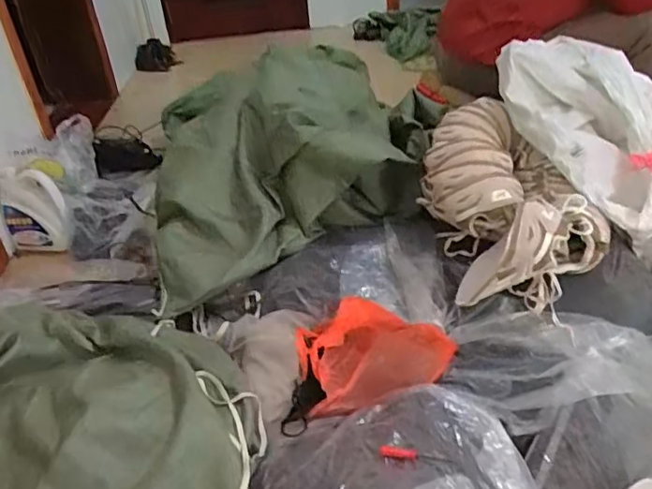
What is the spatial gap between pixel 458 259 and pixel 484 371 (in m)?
0.251

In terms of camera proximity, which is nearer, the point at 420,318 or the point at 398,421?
the point at 398,421

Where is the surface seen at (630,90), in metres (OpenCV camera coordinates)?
(0.615, -0.311, 1.114)

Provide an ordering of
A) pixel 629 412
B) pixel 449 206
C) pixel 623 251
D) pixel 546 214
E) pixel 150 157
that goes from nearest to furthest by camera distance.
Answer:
pixel 629 412 < pixel 546 214 < pixel 449 206 < pixel 623 251 < pixel 150 157

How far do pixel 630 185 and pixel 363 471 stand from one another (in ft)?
2.314

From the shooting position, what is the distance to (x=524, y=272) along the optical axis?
0.911m

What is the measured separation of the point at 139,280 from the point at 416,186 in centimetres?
62.8

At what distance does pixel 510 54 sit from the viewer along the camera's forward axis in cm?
120.4

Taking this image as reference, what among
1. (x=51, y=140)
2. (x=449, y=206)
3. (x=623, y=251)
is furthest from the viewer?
(x=51, y=140)

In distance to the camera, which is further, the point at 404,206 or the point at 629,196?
the point at 404,206

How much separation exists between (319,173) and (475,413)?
2.018 feet

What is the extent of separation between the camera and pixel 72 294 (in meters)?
1.138

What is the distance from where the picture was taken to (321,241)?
1.184 m

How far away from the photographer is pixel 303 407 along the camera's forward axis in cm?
88.9

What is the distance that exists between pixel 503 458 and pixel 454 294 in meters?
0.376

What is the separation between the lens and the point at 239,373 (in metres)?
0.935

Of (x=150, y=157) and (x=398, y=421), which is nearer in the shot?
(x=398, y=421)

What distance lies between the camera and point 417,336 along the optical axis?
97.7 cm

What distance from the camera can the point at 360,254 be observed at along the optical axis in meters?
1.136

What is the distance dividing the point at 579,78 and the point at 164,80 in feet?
6.119

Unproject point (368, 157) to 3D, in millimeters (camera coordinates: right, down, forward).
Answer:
(92, -187, 1193)

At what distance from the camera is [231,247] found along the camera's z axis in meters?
1.189

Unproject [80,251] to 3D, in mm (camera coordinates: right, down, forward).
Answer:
(-648, 19, 1455)
